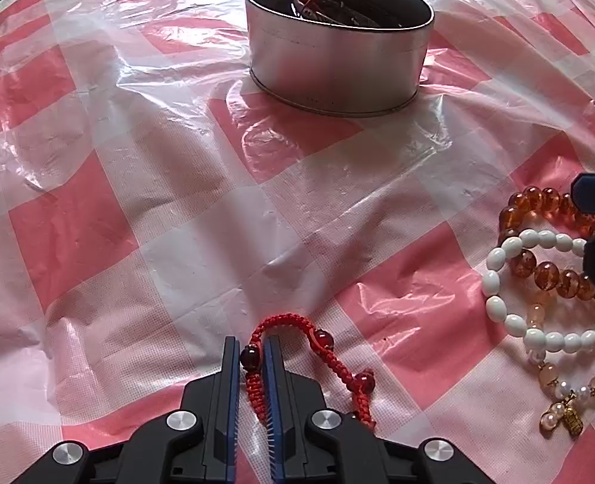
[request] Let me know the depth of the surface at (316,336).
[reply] approx. 11.8 centimeters
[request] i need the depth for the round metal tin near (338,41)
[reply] approx. 13.9 centimeters
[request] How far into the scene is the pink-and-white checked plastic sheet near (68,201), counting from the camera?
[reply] approx. 14.0 centimeters
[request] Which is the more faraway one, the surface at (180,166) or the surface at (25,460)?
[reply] the surface at (180,166)
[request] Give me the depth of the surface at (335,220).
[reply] approx. 13.8 centimeters
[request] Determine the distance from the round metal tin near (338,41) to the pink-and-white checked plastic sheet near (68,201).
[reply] approx. 13.7 centimeters
